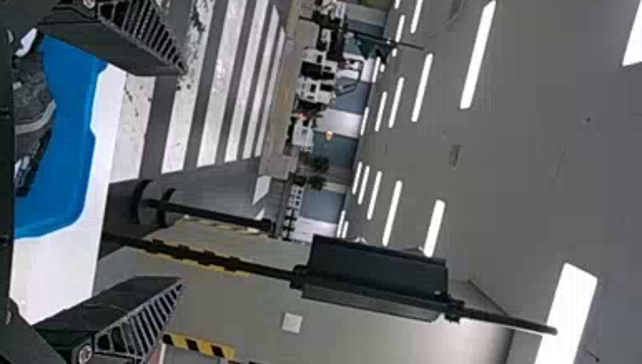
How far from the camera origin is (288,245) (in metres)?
3.169

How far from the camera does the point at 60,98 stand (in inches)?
17.43

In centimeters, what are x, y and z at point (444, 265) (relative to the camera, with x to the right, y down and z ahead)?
(63.4, 42.7, 185.7)

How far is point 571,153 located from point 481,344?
56.92 inches

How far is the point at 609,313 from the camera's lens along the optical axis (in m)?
1.799

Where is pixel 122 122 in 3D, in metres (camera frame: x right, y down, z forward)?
(-1.106, -0.334, 1.972)

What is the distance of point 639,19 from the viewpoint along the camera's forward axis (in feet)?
6.680

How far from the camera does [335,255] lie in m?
1.825

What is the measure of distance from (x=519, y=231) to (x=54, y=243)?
2.938 meters

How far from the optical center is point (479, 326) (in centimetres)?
253.3

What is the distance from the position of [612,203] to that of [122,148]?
272.5 cm

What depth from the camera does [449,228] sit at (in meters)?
4.095

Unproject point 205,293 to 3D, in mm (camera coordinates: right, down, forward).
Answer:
(-815, 786, 2529)

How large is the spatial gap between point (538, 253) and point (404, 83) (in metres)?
6.262

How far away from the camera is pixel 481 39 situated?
4359mm

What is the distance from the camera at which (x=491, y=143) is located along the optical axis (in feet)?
11.705

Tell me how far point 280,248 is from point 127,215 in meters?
1.225

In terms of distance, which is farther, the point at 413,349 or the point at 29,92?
the point at 413,349

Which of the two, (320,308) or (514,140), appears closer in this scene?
(320,308)

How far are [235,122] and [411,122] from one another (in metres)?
3.771

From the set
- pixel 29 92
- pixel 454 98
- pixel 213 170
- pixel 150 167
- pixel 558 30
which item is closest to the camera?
pixel 29 92

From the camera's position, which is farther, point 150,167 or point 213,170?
point 213,170

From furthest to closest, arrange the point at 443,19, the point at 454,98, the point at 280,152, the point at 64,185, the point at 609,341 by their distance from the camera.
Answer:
the point at 280,152 > the point at 443,19 > the point at 454,98 > the point at 609,341 > the point at 64,185
